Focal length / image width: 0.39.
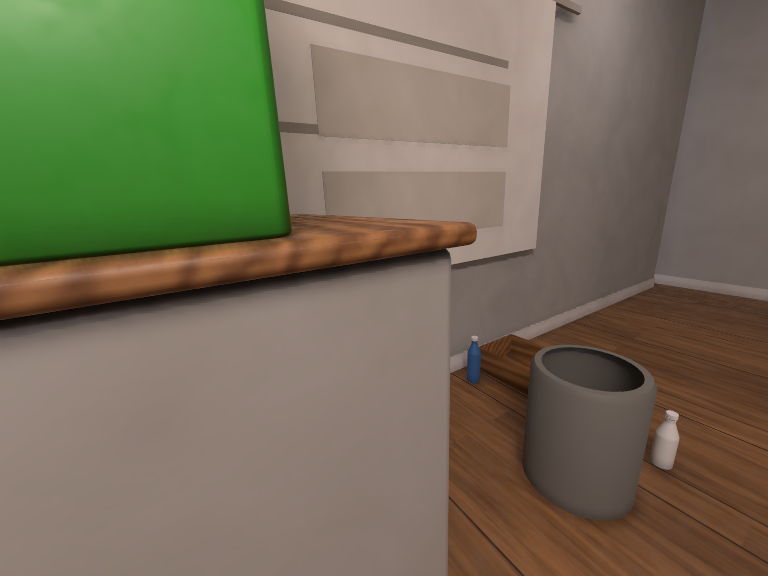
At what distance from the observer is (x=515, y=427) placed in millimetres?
1296

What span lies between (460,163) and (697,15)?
8.757ft

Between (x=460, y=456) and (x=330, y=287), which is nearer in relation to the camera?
(x=330, y=287)

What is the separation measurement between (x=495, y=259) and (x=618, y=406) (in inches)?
40.29

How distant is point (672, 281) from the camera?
9.832 ft

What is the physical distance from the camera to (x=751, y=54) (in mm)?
2369

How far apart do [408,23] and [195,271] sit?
1.311 metres

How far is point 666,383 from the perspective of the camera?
5.040 feet

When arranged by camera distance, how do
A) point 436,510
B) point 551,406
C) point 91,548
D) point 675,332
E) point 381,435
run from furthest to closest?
point 675,332 > point 551,406 > point 436,510 > point 381,435 > point 91,548

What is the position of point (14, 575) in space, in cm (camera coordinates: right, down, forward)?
(-28.4, 22.1, 24.7)

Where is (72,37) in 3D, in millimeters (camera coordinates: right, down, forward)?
(-216, -173, 222)

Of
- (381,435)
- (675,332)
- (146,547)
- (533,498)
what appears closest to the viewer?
(146,547)

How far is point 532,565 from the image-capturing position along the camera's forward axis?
2.677ft

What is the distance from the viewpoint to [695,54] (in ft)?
8.205

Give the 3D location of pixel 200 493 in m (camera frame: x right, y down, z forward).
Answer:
(-0.177, 0.198, 0.310)

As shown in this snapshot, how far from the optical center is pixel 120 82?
24.0cm

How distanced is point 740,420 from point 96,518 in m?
1.968

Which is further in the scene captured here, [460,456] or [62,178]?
[460,456]

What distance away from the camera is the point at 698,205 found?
9.038 ft

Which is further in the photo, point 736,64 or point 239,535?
point 736,64

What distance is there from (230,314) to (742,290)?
3855mm

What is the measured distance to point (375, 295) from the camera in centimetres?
37.1

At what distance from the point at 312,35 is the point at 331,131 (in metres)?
0.271
